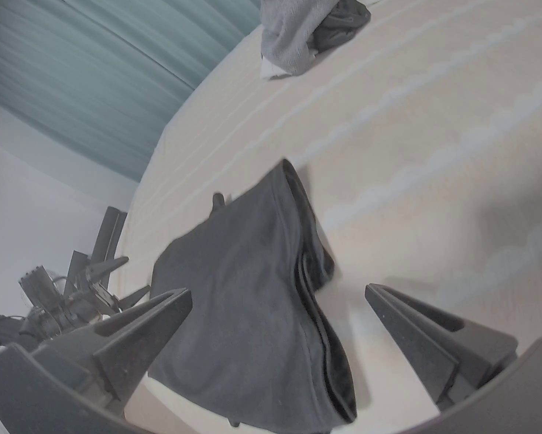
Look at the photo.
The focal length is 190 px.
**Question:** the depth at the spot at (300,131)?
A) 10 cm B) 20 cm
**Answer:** B)

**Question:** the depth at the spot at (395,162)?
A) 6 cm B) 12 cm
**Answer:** B)

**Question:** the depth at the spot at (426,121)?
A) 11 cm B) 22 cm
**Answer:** A)

